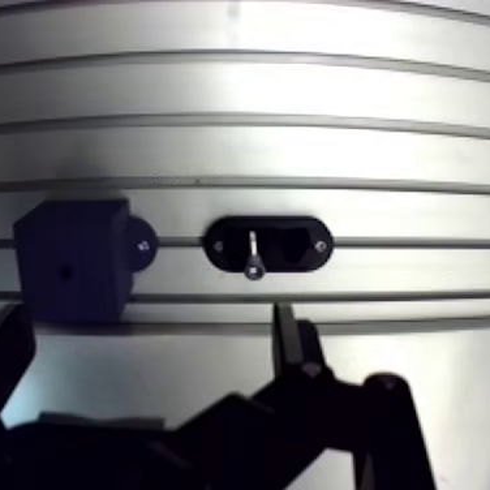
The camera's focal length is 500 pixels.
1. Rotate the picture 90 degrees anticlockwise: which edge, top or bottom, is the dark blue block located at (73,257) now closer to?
bottom
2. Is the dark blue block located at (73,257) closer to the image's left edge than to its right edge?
yes
